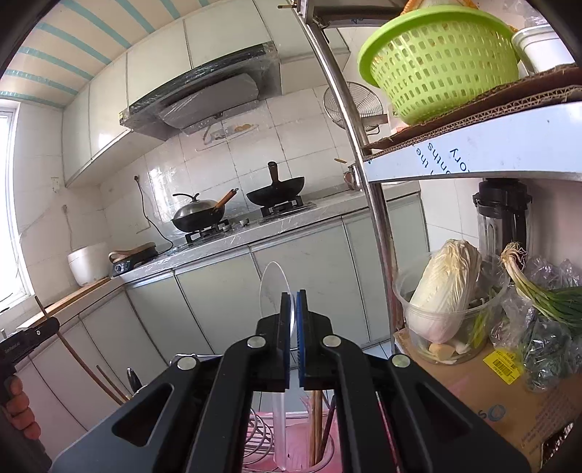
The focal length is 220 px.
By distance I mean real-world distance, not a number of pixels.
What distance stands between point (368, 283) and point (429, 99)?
0.904 meters

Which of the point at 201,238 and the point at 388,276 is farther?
the point at 201,238

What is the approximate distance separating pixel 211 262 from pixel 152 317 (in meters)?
0.526

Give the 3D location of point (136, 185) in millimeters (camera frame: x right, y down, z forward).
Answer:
(-1203, -422, 1394)

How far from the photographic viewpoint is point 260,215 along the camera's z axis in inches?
55.90

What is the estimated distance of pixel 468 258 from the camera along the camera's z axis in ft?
1.068

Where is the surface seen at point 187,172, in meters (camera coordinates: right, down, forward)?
(-0.730, -0.474, 1.390)

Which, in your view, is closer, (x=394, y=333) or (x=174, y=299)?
(x=394, y=333)

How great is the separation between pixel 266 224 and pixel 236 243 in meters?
0.150

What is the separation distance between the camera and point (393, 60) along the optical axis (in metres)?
0.141

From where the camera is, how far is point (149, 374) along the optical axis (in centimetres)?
88.0

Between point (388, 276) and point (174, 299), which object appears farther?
point (174, 299)

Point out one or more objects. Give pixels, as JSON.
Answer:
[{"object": "window", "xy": [9, 203]}, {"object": "clear spoon", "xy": [275, 291]}]

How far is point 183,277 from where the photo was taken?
943 mm

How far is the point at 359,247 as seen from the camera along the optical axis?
917 mm

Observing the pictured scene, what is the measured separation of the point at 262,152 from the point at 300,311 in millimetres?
1422

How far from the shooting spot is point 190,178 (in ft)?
4.595

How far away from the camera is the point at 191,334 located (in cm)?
100.9
